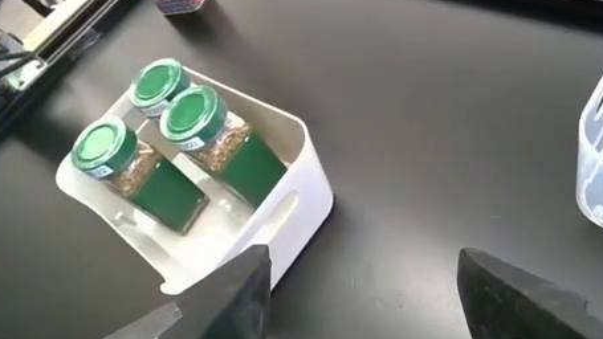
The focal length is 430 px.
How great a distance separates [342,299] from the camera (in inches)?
11.46

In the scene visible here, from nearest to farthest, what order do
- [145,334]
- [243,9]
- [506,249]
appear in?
[145,334], [506,249], [243,9]

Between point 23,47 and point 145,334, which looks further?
point 23,47

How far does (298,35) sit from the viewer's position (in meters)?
0.47

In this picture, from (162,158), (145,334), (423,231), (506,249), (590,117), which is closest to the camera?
(145,334)

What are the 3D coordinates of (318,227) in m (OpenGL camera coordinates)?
(0.013, -0.044, -0.324)

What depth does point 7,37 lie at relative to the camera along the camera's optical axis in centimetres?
67.5

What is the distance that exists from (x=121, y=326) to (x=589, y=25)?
44.8 cm

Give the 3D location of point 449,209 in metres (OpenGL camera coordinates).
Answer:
(0.105, -0.029, -0.296)

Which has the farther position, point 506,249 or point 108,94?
point 108,94

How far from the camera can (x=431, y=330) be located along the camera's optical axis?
0.846 feet

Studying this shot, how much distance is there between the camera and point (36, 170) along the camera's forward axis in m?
0.52

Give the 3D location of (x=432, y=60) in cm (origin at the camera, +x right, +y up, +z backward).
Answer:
(11.6, 9.6, -37.6)

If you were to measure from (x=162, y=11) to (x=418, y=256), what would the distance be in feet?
1.59

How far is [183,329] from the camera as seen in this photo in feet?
0.21

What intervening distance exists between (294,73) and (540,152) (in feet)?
0.79

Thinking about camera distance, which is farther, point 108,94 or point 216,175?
point 108,94

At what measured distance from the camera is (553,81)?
0.32 metres

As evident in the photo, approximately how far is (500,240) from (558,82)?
137 mm

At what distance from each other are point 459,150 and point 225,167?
172 millimetres

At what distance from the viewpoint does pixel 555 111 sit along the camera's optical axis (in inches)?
11.95

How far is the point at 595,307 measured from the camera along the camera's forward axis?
229 millimetres

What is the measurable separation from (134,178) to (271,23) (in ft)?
0.88
